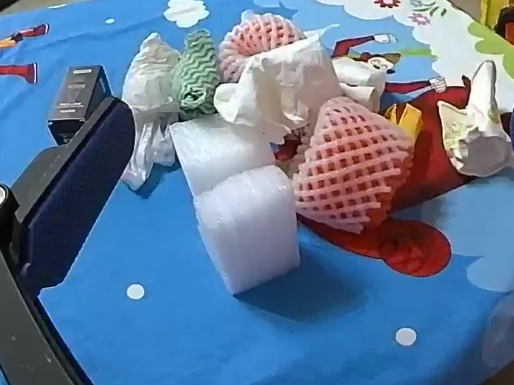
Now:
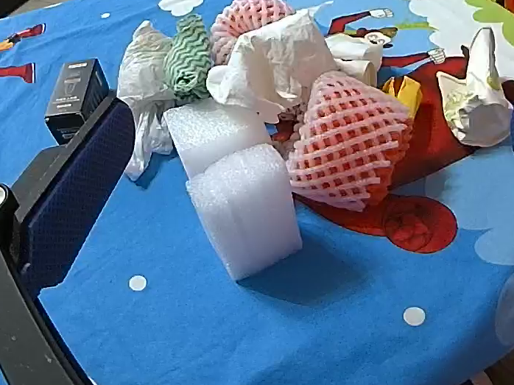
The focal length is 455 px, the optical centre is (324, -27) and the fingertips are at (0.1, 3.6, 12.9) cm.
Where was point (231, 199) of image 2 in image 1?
[237, 217]
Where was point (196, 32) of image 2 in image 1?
[205, 48]
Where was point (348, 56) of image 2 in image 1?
[353, 81]
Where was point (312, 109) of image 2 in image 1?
[319, 133]
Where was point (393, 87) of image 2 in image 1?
[395, 113]
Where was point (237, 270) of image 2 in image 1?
[235, 284]
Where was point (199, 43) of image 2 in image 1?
[207, 59]
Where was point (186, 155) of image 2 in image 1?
[191, 171]
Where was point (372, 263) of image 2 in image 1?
[367, 283]
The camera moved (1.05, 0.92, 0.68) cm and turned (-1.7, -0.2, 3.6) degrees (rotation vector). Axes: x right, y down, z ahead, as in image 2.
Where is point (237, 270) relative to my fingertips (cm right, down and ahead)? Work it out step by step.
In image 1: (235, 284)
Lens distortion: too large to triangulate
Depth: about 22.5 cm
Right of the camera: about -5.2 cm
Down from the camera: about 17.7 cm
From the fingertips = (right, down, depth) - fingertips = (-5.2, 17.7, 22.5) - (0.1, 3.6, 12.9) = (-5.3, 14.1, 9.6) cm
Is that point where the fingertips would close? no
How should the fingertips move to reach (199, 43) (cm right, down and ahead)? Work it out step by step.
In image 1: (207, 59)
Lens distortion: small
With the camera's turn undone = (207, 59) rotated by (1.7, 0.2, -3.6) degrees = (214, 52)
Shift in x = 214 - 199 = 15 px
Pixels from centre = 214 - 324 = -110 px
Depth = (focal length * move right - pixels from centre * move ahead) / shift = (455 * 1.05 - (-110) * 0.68) / 15 = (477.75 - (-74.8)) / 15 = 552.55 / 15 = 36.8 cm
Right of the camera: about -10.5 cm
Down from the camera: about 5.8 cm
From the fingertips = (right, down, depth) - fingertips = (-10.5, 5.8, 36.8) - (0.1, 3.6, 12.9) = (-10.6, 2.2, 23.9) cm
Is that point where the fingertips would close? no
